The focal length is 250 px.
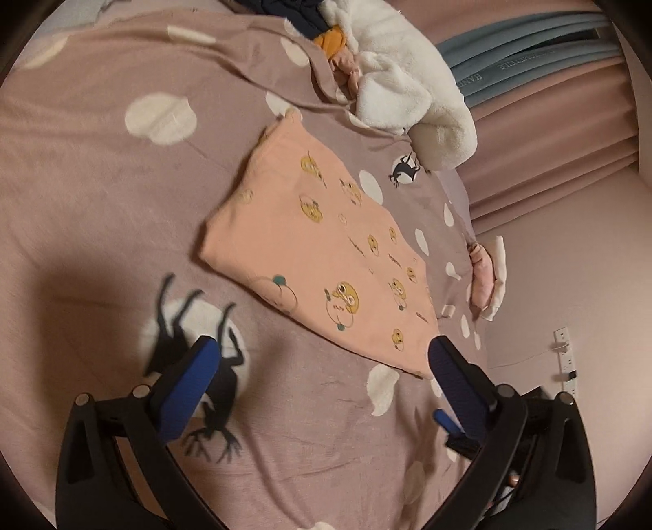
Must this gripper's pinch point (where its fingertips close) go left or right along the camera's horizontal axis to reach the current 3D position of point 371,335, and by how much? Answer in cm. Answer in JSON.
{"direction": "right", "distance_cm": 4.3}

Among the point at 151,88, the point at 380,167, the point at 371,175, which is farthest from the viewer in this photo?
the point at 380,167

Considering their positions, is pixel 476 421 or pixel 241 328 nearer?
pixel 476 421

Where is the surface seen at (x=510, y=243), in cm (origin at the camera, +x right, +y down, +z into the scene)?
(125.9, -16.2, 137.9)

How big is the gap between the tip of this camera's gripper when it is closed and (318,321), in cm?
6.0

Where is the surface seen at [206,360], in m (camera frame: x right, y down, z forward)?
(-0.050, 0.039, 0.090)

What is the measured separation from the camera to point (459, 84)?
2.798 ft

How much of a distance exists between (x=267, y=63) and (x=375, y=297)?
1.089ft

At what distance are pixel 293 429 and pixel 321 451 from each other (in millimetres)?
35

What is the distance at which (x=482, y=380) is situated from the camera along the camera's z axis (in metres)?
0.069

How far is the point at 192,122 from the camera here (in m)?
0.163

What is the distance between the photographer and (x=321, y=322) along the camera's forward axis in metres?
0.192

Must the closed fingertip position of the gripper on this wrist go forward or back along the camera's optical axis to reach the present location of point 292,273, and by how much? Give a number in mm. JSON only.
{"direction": "forward", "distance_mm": 49}

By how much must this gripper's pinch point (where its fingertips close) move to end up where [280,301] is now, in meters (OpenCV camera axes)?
(-0.031, -0.012, 0.039)

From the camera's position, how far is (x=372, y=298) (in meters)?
0.254

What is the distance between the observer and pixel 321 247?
209 mm

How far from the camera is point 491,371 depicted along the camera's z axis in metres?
1.037

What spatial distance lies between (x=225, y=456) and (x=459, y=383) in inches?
5.04

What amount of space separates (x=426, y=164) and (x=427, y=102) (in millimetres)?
174

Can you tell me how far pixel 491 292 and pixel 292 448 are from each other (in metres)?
0.819

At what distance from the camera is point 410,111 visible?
0.413 meters

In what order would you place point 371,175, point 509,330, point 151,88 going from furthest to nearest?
point 509,330
point 371,175
point 151,88

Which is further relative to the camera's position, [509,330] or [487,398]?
[509,330]

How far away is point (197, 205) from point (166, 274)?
55mm

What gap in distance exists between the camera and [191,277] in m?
0.135

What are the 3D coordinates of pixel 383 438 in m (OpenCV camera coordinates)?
(0.059, 0.178, 0.211)

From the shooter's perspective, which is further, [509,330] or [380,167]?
[509,330]
